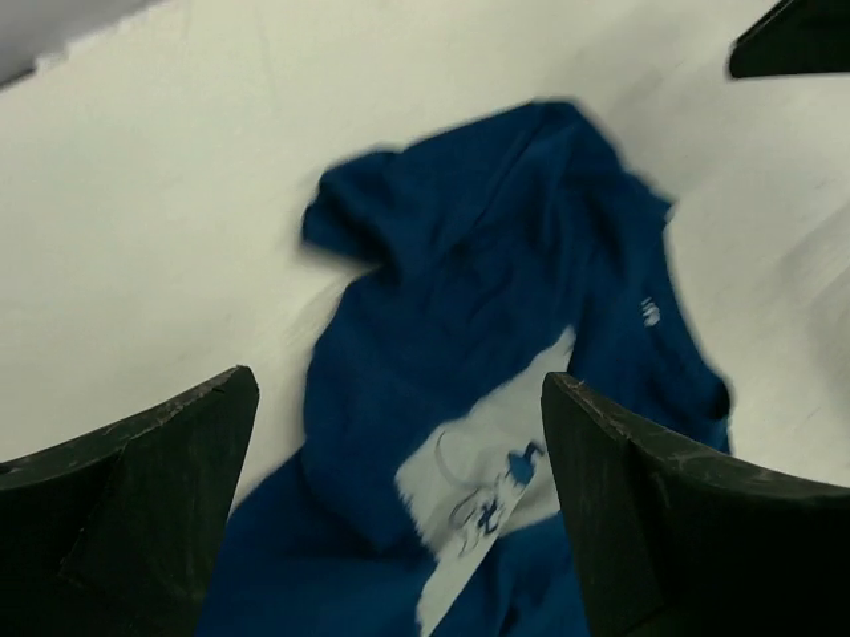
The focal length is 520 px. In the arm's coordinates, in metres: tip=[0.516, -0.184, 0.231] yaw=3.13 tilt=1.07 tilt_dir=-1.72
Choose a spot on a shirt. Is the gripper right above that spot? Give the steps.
Shirt: at (465, 305)
Where the gripper would land: (335, 399)
Error right in the image ≈ 0.088 m
Error up in the image ≈ 0.066 m
Image right, in the arm's axes = (cos(yaw), sin(yaw)) = (cos(3.13), sin(3.13)) = (-1.000, 0.012)
Image up, in the arm's axes = (-sin(yaw), cos(yaw)) = (-0.012, -1.000)
Move = error right × image right + error up × image up = 0.088 × (-1.000, 0.012) + 0.066 × (-0.012, -1.000) = (-0.089, -0.065) m
New position = tip + move = (0.516, -0.184) + (-0.089, -0.065) = (0.427, -0.249) m
Distance to move = √((-0.089)² + (-0.065)²) = 0.110 m
Lined up (within 0.02 m)? 0.110 ≥ 0.02, so no
